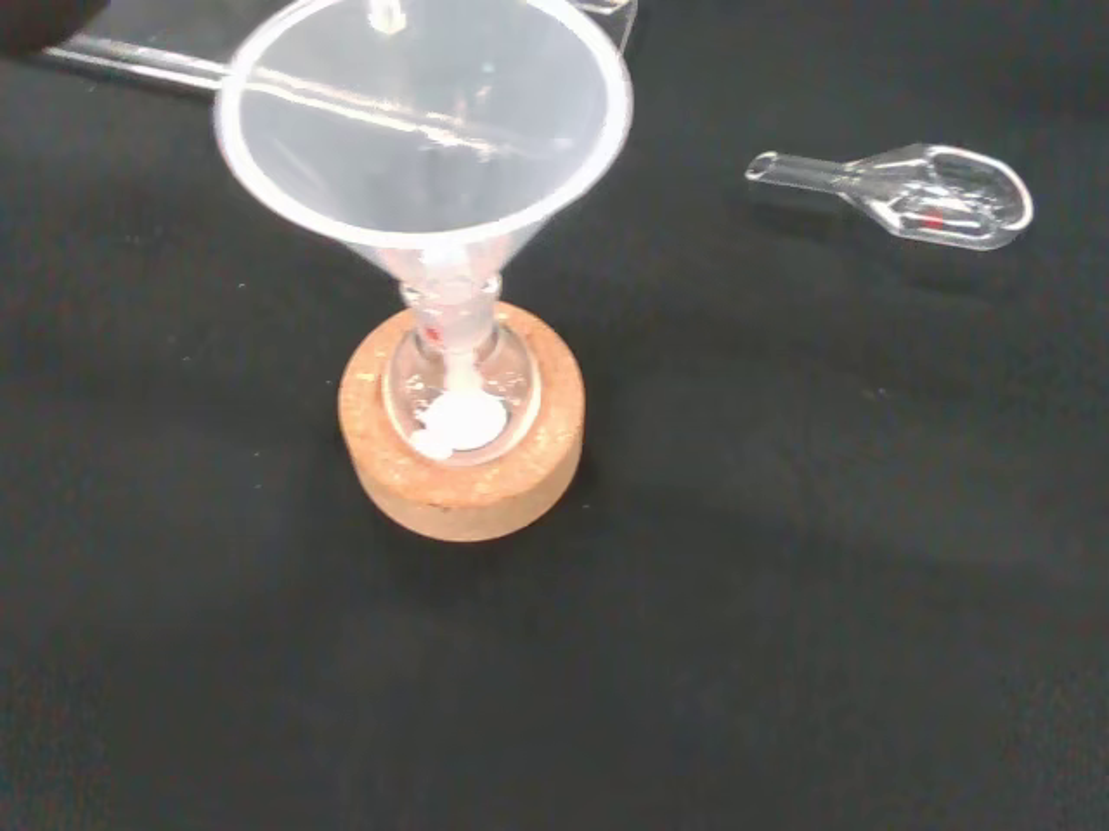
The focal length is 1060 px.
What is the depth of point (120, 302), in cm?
39.0
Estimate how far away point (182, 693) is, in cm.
32.4
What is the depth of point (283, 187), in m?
0.233
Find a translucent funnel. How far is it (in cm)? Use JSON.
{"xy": [418, 130], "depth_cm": 27.1}
